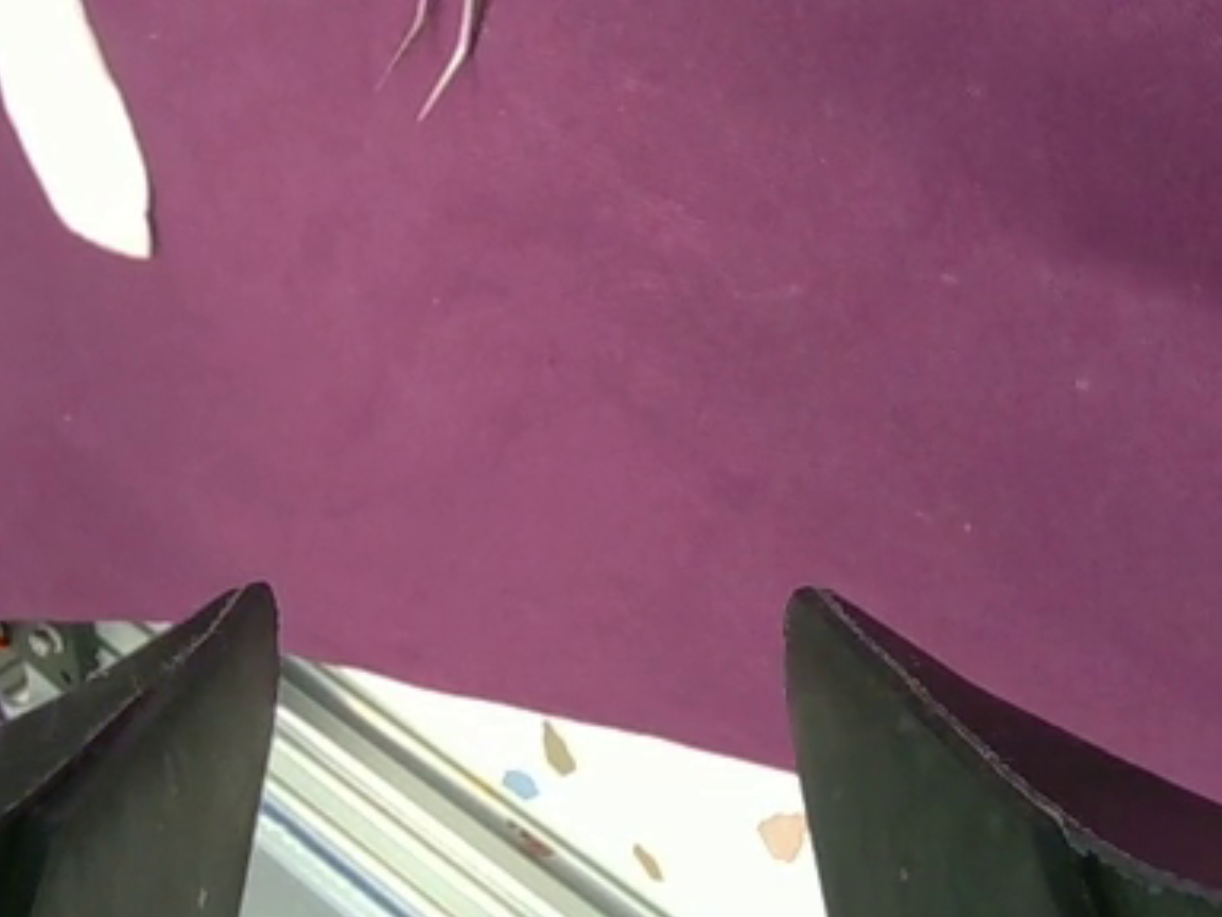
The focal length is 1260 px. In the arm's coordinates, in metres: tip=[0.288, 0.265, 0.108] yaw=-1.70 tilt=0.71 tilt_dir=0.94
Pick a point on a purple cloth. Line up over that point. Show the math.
Purple cloth: pixel (965, 199)
Where the gripper would land: (870, 332)
Error right in the image: about 0.013 m
Error up in the image: about 0.027 m
Image right, in the arm's axes = (cos(yaw), sin(yaw)) = (cos(-1.70), sin(-1.70)) = (-0.129, -0.992)
Image up, in the arm's axes = (-sin(yaw), cos(yaw)) = (0.992, -0.129)
Move = error right * image right + error up * image up = 0.013 * (-0.129, -0.992) + 0.027 * (0.992, -0.129) = (0.025, -0.016) m
Goal = tip + move = (0.288, 0.265) + (0.025, -0.016) = (0.313, 0.249) m
Distance to move = sqrt(0.025^2 + (-0.016)^2) = 0.030 m
Lined up before moving (within 0.02 m)? 0.030 >= 0.02, so no
